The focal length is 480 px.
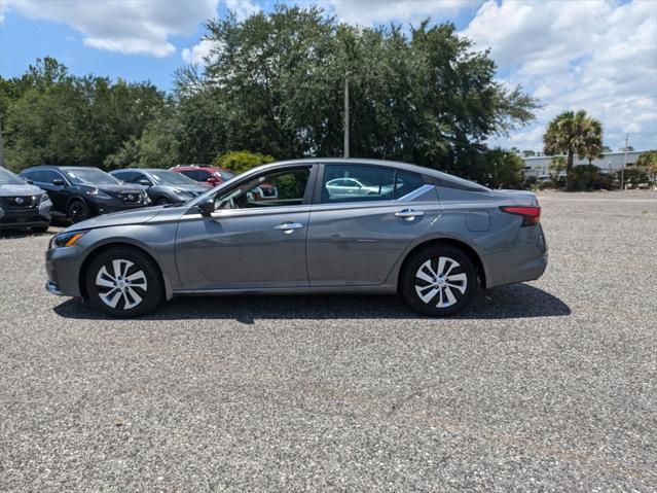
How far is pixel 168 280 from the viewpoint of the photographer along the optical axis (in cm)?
470

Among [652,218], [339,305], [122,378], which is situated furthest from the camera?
[652,218]

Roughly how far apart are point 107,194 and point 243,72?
21.6m

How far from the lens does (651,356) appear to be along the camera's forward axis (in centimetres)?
371

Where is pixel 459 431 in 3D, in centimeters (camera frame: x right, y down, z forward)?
(74, 104, 273)

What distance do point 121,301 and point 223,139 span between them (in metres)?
27.7

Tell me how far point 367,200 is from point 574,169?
39698 millimetres

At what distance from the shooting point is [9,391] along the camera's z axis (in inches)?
127

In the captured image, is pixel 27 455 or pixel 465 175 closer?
pixel 27 455

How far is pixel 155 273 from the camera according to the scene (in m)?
4.70

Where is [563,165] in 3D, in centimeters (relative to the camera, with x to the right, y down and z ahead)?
(2074, -716, 4266)

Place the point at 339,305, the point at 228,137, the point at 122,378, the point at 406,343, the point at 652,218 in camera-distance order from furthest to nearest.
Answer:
1. the point at 228,137
2. the point at 652,218
3. the point at 339,305
4. the point at 406,343
5. the point at 122,378

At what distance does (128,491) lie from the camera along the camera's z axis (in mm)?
2244

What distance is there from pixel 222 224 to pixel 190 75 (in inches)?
1214

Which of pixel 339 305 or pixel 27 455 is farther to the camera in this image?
pixel 339 305

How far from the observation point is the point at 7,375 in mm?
3492

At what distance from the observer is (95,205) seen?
11445 millimetres

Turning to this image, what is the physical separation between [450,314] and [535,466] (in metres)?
2.34

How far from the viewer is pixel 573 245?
873 cm

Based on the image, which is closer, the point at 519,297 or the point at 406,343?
the point at 406,343

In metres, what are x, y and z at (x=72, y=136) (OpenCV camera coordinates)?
(-23.88, -10.26, 45.16)

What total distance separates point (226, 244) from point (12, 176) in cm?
938

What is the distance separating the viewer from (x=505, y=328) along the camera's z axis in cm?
440
